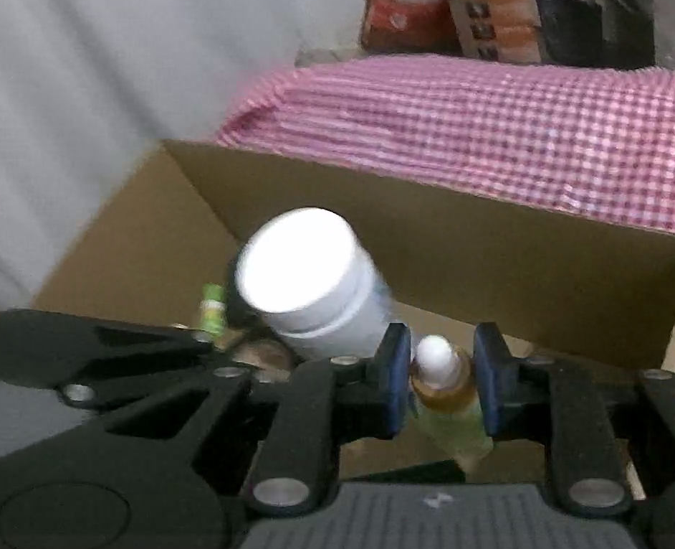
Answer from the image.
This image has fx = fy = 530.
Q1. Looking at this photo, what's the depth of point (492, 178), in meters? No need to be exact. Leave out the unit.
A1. 0.36

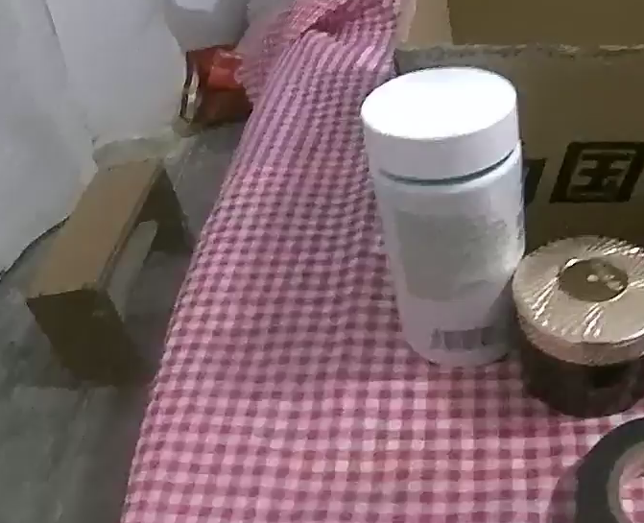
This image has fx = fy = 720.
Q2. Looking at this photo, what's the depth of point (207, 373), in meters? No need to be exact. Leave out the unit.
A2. 0.32

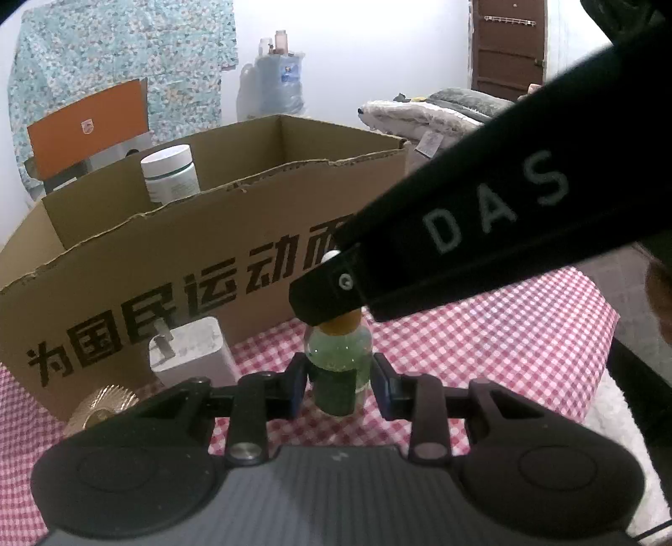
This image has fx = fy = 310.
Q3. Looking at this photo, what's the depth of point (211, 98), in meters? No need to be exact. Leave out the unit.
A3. 1.47

